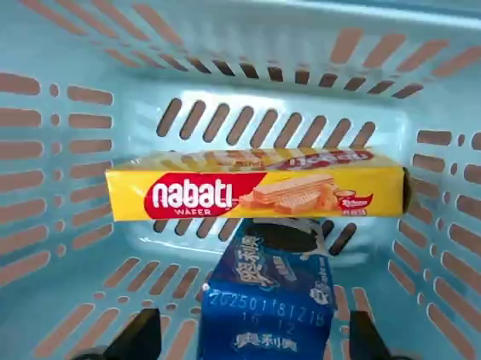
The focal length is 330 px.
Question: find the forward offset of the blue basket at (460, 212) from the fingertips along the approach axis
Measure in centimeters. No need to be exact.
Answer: 6 cm or so.

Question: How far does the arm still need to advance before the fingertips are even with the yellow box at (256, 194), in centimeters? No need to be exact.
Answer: Around 6 cm to go.

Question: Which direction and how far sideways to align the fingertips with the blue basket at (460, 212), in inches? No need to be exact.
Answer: For the blue basket at (460, 212): 5 in to the right.

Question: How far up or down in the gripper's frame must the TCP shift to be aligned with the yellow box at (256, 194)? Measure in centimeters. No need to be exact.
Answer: In the tool frame, the vertical correction needed to align with the yellow box at (256, 194) is 5 cm up.

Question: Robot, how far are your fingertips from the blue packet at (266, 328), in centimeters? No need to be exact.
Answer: Roughly 1 cm.

